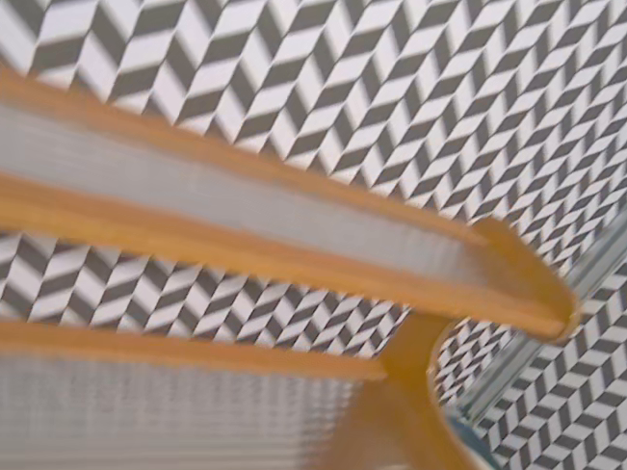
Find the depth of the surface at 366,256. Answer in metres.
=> 0.331 m
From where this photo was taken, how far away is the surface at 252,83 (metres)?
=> 0.451 m
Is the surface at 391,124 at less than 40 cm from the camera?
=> no
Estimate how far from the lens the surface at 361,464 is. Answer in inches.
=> 16.8 in
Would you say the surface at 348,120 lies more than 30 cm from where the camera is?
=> yes
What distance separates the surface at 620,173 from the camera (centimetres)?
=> 74.9 cm
